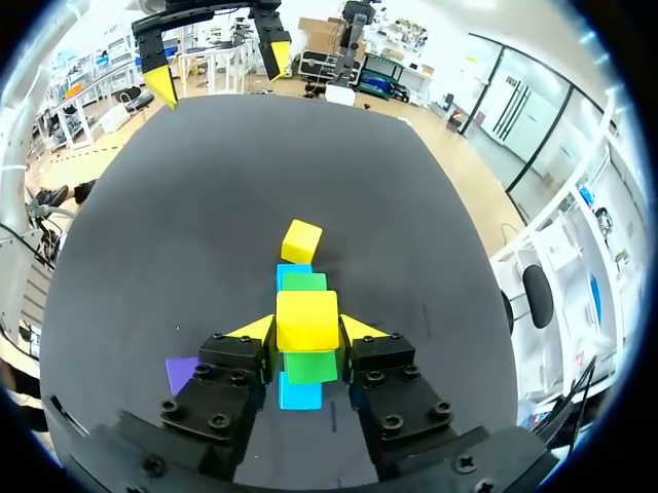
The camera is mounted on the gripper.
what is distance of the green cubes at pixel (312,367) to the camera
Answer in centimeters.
Close to 11.4 cm.
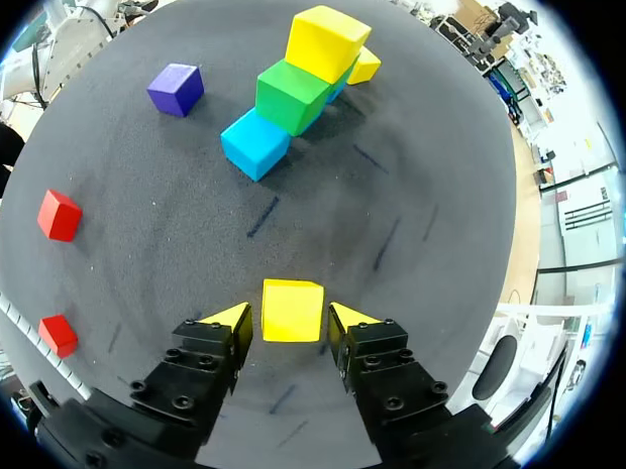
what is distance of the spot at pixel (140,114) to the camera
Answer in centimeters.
Close to 11.3 cm.
